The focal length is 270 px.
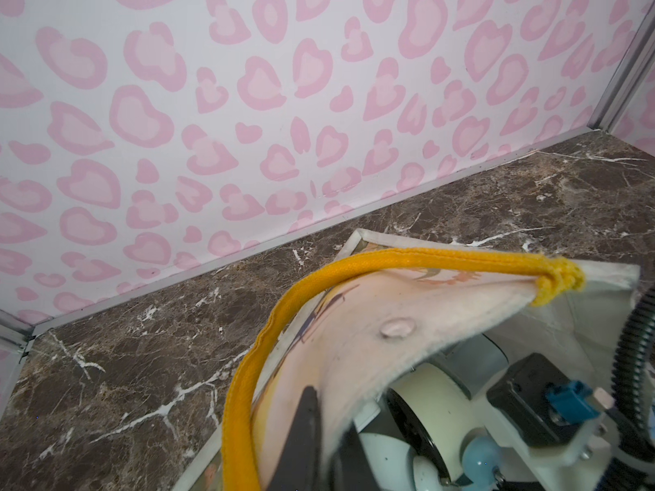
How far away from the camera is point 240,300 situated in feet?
1.467

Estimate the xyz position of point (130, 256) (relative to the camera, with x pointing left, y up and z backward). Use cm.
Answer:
(34.7, -1.7, -47.8)

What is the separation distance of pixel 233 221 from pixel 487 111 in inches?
19.31

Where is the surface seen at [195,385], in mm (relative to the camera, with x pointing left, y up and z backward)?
(181, -180, -375)

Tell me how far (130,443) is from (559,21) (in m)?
0.824

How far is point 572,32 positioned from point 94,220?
31.42 inches

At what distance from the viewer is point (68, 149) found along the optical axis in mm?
346

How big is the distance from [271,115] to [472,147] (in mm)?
391

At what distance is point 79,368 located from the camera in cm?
42.2

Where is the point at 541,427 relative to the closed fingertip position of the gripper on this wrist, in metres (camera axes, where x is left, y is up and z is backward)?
(-0.110, -0.036, -0.046)

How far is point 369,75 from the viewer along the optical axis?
395 mm

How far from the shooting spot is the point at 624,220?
41.4cm

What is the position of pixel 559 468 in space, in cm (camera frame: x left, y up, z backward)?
(-12.0, -10.8, -14.4)

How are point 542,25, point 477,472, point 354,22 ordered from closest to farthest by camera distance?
1. point 477,472
2. point 354,22
3. point 542,25

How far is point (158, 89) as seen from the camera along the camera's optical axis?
33.4cm

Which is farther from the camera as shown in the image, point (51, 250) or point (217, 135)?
point (51, 250)

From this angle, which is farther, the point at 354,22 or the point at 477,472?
the point at 354,22

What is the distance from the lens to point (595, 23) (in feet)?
1.449

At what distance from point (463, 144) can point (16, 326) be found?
2.913ft

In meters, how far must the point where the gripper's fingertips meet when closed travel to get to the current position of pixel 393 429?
0.197

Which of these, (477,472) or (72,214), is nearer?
(477,472)

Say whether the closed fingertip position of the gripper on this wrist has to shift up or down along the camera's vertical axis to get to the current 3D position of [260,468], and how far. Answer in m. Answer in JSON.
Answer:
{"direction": "down", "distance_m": 0.020}

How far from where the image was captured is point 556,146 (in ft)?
1.759

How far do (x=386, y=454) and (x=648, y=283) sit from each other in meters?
0.397

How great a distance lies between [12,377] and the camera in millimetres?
446

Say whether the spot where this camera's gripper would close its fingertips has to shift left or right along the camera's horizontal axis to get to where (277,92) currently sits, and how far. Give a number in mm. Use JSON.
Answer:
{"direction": "left", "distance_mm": 67}

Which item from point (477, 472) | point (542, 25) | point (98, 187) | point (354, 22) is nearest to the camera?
point (477, 472)
